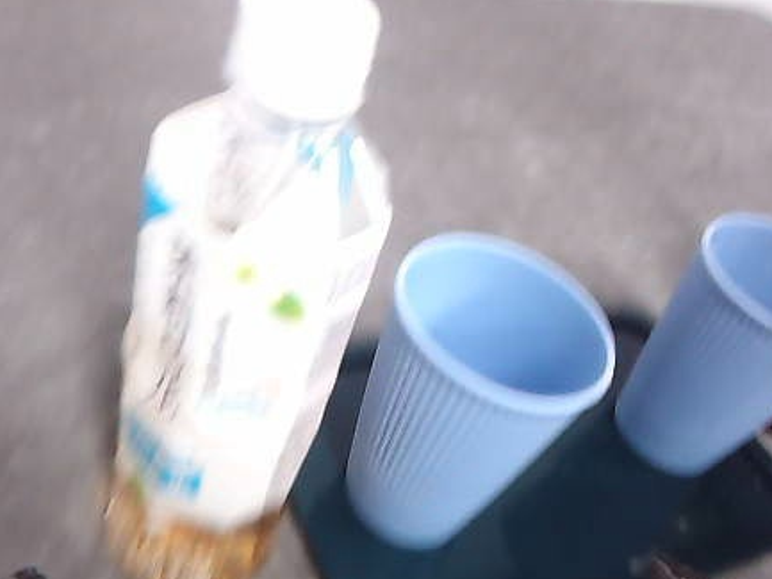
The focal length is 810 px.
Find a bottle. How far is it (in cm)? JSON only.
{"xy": [268, 212], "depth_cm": 18.4}
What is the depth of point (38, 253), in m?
0.39
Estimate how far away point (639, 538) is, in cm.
37.8
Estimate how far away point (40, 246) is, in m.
0.39
